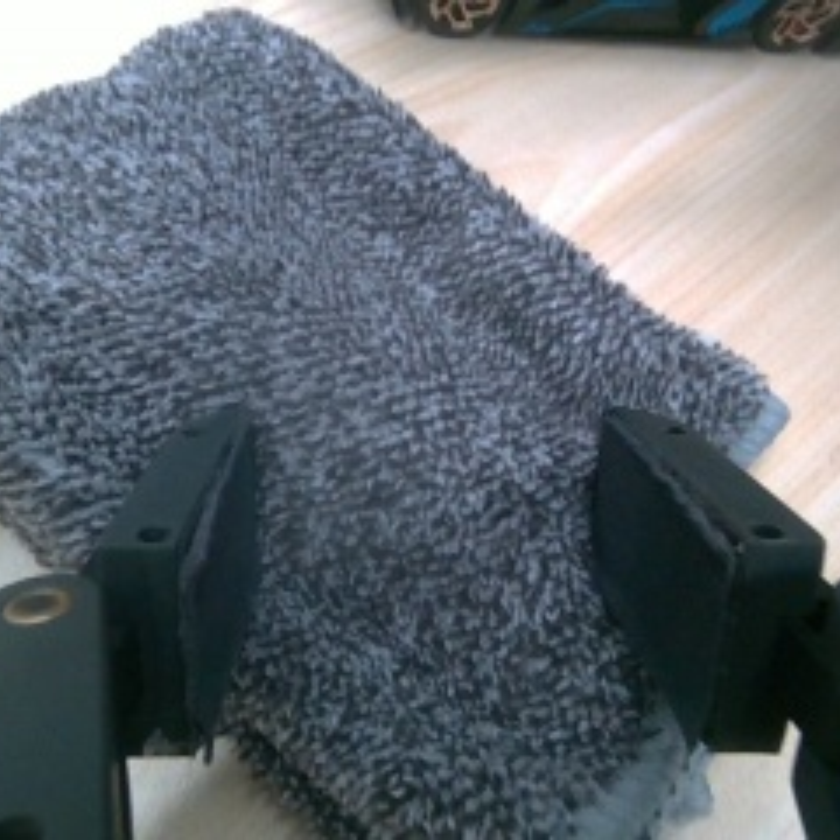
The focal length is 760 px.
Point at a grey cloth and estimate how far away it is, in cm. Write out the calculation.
Location: (201, 239)
Edges: (4, 115), (666, 719)
Apparent size = √((666 - 4)² + (719 - 115)²) = 896 px
Actual size ≈ 11.6 cm
Distance from the camera = focal length · actual size / apparent size = 760 · 11.6 / 896 = 9.8 cm
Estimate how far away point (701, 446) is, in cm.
8.6
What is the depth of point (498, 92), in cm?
17.9
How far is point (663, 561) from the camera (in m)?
0.079
